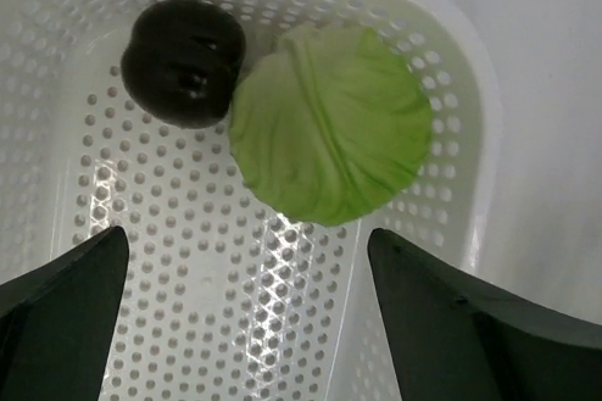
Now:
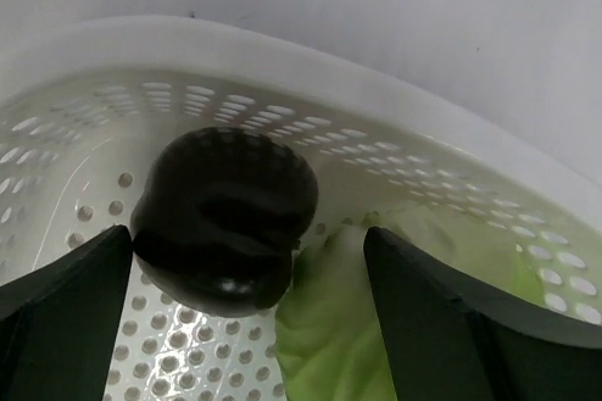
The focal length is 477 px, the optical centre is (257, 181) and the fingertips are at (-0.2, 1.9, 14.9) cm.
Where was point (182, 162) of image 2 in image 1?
[150, 17]
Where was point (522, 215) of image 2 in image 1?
[376, 15]
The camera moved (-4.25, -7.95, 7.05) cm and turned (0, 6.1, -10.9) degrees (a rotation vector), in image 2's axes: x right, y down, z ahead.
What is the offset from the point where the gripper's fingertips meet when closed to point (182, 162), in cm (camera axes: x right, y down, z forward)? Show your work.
Same point in image 1: (150, 17)
Lens distortion: small
Without the rotation = (150, 17) rotated by (0, -6.1, 10.9) degrees = (130, -10)
Parallax in y = -10 − 162 = -172 px
Pixels from centre = -10 − 181 = -191 px
Depth = (focal length × move down − pixels from centre × move ahead) / parallax = (477 × (-7.95) − (-191) × 7.05) / (-172) = (-3792.15 − (-1346.55)) / (-172) = -2445.6 / (-172) = 14.2 cm
Right of the camera = (x − centre x) × depth / focal length = (182 − 257) × 14.2 / 477 = -2.2 cm
Down from the camera = (y − centre y) × depth / focal length = (162 − 181) × 14.2 / 477 = -0.6 cm
Offset = (right, down, depth) − fingertips = (-2.2, -0.6, 14.2) − (-0.2, 1.9, 14.9) = (-2.0, -2.5, -0.7) cm
Would closing now pinch that exact spot? no
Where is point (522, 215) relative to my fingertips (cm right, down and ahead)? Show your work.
Same point in image 1: (376, 15)
Lens distortion: small
Without the rotation = (376, 15) rotated by (0, -6.1, 10.9) degrees = (352, 39)
Parallax in y = 39 − 215 = -176 px
Pixels from centre = 39 − 181 = -142 px
Depth = (focal length × move down − pixels from centre × move ahead) / parallax = (477 × (-7.95) − (-142) × 7.05) / (-176) = (-3792.15 − (-1001.1)) / (-176) = -2791.05 / (-176) = 15.9 cm
Right of the camera = (x − centre x) × depth / focal length = (522 − 257) × 15.9 / 477 = 8.8 cm
Down from the camera = (y − centre y) × depth / focal length = (215 − 181) × 15.9 / 477 = 1.1 cm
Offset = (right, down, depth) − fingertips = (8.8, 1.1, 15.9) − (-0.2, 1.9, 14.9) = (9.0, -0.8, 1.0) cm
Would closing now pinch that exact spot? no
